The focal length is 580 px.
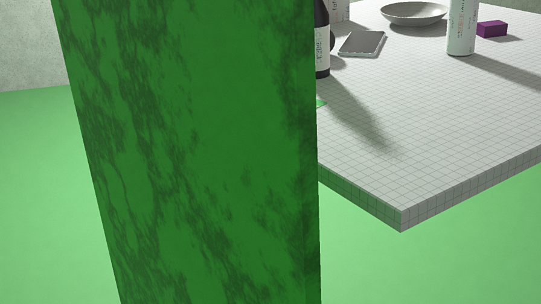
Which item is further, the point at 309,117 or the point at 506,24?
the point at 506,24

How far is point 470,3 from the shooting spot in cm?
104.6

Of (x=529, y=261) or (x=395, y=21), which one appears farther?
(x=529, y=261)

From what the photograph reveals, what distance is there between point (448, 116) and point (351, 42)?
38.2cm

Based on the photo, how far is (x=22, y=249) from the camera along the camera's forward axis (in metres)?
2.171

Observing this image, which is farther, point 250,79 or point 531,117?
point 531,117

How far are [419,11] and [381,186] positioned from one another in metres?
0.790

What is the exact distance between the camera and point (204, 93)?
648mm

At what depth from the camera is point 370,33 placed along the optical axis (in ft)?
4.077

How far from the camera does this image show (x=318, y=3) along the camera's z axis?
3.242ft

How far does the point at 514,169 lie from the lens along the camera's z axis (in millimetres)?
752

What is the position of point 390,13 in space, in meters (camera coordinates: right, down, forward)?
(0.281, -0.323, 1.356)

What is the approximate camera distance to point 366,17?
4.555 ft

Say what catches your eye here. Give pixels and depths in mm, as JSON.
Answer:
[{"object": "bowl", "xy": [413, 12], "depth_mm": 1367}, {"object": "block", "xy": [491, 29], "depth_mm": 1185}, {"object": "phone", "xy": [361, 43], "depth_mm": 1182}]

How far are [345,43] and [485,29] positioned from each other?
285mm

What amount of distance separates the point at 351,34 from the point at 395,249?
1023 millimetres

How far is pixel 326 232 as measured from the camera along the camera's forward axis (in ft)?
7.056

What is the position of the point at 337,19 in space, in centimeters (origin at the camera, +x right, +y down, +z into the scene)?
(15.6, -31.0, 136.2)
